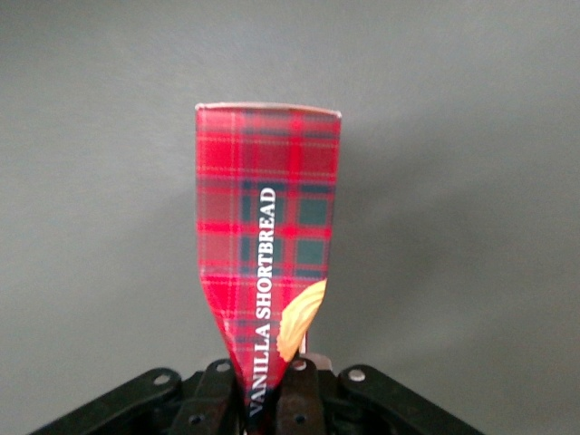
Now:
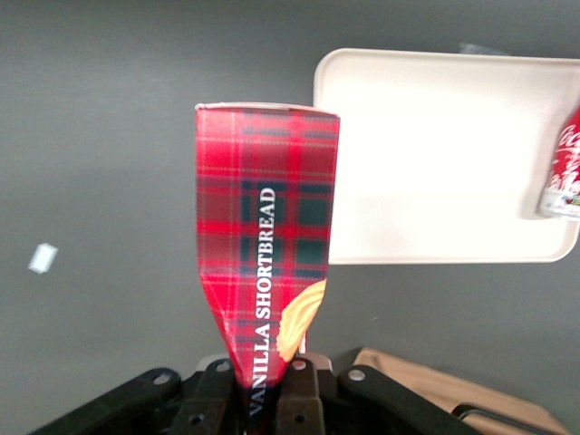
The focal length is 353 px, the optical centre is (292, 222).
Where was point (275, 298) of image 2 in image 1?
moved
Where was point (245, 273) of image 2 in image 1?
moved
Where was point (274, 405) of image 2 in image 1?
on the gripper
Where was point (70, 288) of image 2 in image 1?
[341, 298]
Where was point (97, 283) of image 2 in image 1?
[376, 276]
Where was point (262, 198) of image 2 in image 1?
moved
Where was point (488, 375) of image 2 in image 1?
out of view
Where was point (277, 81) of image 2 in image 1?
out of view
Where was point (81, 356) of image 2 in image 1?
hidden
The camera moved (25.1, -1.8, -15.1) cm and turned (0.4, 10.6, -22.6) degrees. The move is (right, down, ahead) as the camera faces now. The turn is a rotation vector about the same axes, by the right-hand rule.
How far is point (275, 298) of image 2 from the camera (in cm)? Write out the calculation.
In image 1: it moved, so can't triangulate
Estimated depth ≈ 11.1 cm
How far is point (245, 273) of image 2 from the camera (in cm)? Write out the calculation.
In image 1: it moved, so can't triangulate
Estimated depth ≈ 10.9 cm
